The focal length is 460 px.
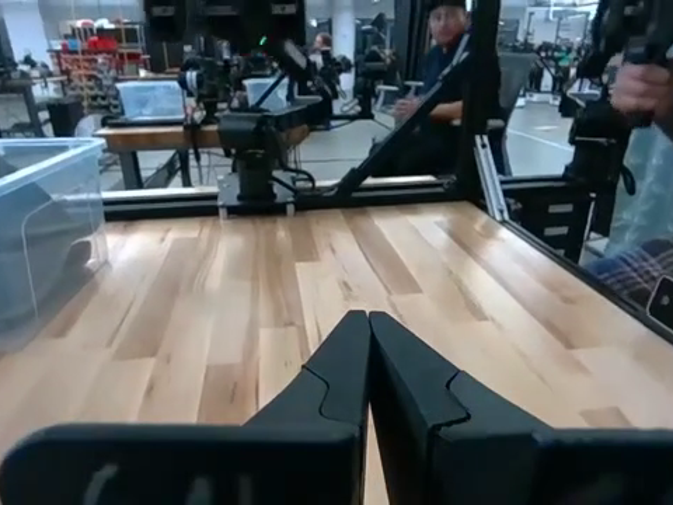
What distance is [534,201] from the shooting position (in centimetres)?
81.6

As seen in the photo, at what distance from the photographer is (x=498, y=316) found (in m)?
0.448

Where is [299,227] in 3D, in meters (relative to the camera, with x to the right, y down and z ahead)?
(-0.056, -0.037, 0.684)

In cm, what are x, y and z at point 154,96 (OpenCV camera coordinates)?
(-79.5, -68.3, 197.5)

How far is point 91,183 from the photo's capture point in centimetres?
52.2

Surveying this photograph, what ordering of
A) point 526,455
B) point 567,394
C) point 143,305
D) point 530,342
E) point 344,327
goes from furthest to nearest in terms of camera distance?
point 143,305 → point 530,342 → point 567,394 → point 344,327 → point 526,455

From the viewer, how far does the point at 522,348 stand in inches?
15.66

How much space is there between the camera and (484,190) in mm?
743

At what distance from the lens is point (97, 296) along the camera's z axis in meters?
0.493

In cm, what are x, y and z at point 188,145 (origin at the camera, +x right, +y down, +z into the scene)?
(-58.0, -42.0, 177.4)

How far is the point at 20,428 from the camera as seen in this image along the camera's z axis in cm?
31.4

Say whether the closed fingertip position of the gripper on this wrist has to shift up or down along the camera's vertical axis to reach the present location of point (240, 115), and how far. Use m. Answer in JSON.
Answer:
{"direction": "up", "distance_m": 0.228}

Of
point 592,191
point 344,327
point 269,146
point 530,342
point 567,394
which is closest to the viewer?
point 344,327

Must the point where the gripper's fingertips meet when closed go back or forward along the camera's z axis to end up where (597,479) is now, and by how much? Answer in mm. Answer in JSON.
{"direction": "back", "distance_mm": 73}

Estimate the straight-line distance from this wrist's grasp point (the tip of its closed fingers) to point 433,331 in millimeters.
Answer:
328

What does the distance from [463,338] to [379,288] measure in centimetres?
12.0

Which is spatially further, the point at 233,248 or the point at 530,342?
the point at 233,248

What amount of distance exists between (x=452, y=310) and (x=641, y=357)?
16.3cm

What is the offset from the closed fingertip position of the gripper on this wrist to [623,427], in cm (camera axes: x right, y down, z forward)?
(18.9, 10.1, 20.2)

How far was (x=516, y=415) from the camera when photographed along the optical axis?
0.061 metres

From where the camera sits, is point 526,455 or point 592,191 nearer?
point 526,455

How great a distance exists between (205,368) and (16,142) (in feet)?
1.263

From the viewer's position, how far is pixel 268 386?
13.98 inches

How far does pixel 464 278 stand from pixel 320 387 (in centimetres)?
48.0

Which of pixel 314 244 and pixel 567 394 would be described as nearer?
pixel 567 394

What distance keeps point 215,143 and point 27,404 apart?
1548 millimetres

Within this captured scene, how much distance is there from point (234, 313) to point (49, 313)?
18.6cm
